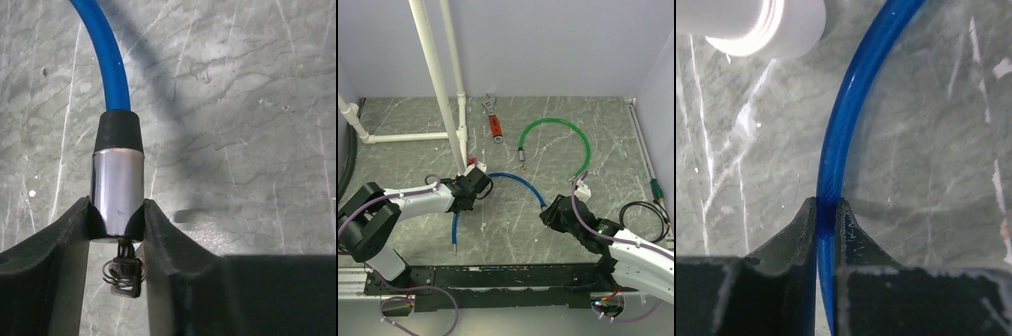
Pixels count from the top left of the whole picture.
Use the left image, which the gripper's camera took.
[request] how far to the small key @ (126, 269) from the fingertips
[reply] Roughly 0.033 m.
